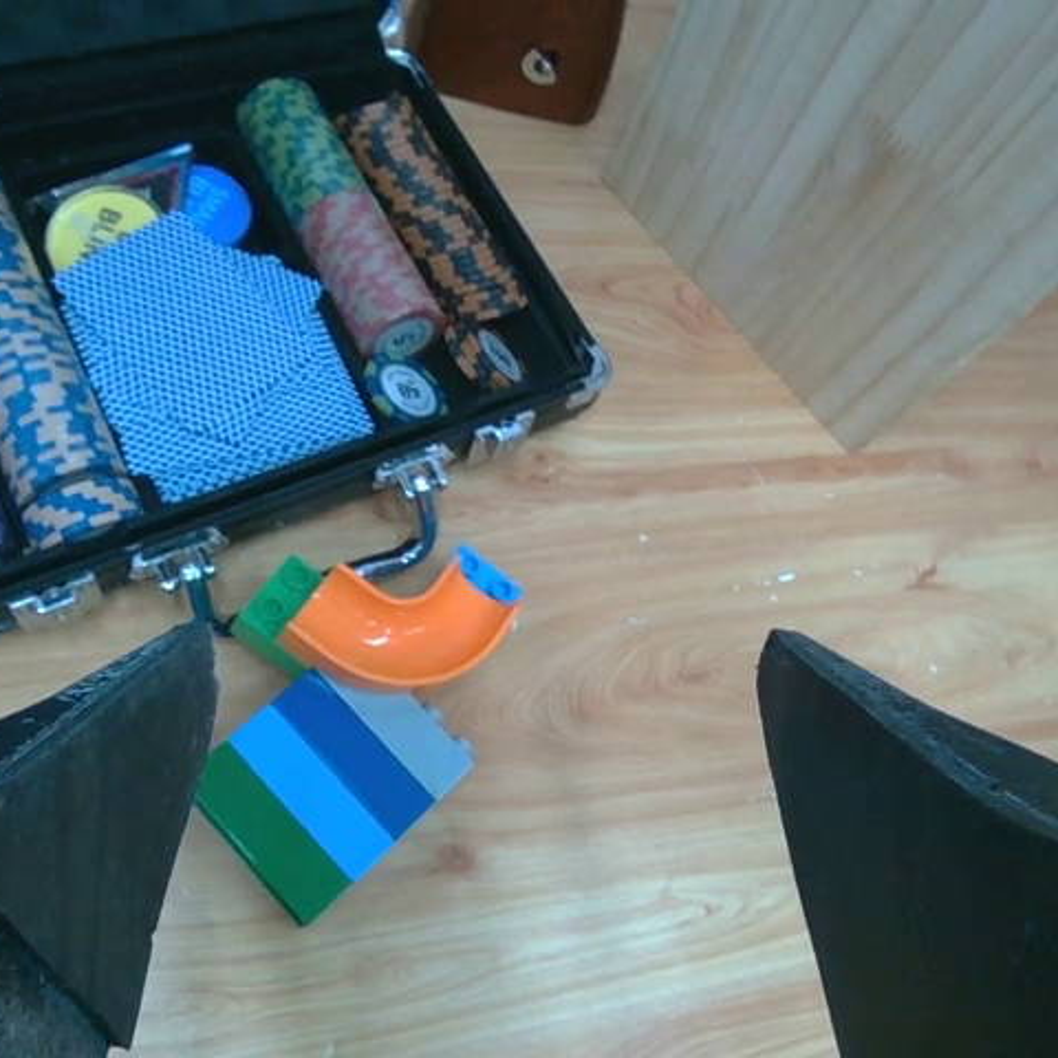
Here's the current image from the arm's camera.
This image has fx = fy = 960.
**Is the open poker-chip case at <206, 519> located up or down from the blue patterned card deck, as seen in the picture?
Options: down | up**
down

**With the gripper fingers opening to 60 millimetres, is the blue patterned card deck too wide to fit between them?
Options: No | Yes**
Yes

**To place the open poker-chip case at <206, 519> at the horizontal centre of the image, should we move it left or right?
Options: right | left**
right

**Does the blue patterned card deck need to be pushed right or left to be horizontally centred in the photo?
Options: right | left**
right

